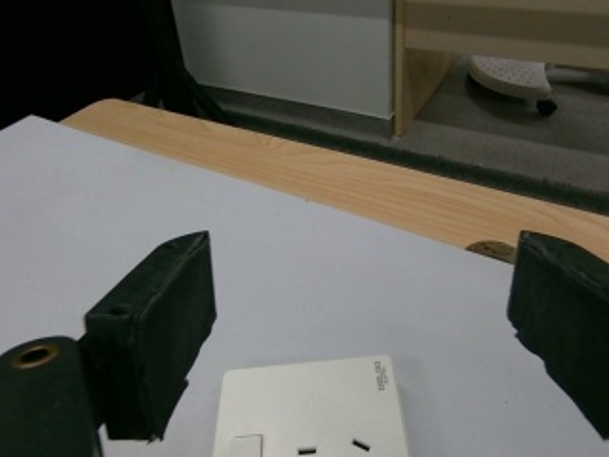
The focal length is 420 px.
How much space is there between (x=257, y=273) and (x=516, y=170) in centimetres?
125.6

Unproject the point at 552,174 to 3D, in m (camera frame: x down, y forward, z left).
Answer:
(-0.172, 1.261, -0.785)

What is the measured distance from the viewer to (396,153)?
4.757ft

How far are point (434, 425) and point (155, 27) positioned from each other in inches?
51.61

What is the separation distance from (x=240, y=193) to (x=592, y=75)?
1.85 m

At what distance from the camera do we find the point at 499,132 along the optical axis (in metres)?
1.47

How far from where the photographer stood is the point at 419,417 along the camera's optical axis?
0.661ft

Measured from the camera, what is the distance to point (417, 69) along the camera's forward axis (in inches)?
57.67

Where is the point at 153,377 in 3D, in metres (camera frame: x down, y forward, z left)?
(0.025, 0.072, 0.026)

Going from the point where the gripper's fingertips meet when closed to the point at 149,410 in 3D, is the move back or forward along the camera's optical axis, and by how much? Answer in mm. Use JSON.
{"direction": "back", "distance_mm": 41}

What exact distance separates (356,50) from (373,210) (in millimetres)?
1179

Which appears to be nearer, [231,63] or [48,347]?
[48,347]

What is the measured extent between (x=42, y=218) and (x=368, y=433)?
32.9 centimetres

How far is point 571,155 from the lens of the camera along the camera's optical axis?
1.31 m

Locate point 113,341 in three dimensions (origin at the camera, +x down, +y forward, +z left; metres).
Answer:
(0.018, 0.067, 0.030)

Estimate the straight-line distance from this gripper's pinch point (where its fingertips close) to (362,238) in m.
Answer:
0.19

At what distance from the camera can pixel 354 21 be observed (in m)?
1.31

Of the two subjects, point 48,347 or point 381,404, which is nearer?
point 48,347

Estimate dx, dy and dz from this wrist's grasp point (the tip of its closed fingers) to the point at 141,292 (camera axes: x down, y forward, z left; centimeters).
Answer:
(0.5, -3.8, 4.3)

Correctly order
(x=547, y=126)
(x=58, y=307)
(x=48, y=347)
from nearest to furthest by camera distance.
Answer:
1. (x=48, y=347)
2. (x=58, y=307)
3. (x=547, y=126)

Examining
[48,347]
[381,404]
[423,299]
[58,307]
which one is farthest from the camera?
[58,307]

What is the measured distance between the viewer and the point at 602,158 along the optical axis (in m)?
1.28

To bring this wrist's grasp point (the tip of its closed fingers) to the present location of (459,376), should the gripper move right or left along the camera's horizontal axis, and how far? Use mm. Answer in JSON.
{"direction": "right", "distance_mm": 67}

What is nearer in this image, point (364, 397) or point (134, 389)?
point (134, 389)

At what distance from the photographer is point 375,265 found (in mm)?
277

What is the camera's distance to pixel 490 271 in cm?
26.0

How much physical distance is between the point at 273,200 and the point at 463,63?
189.2 centimetres
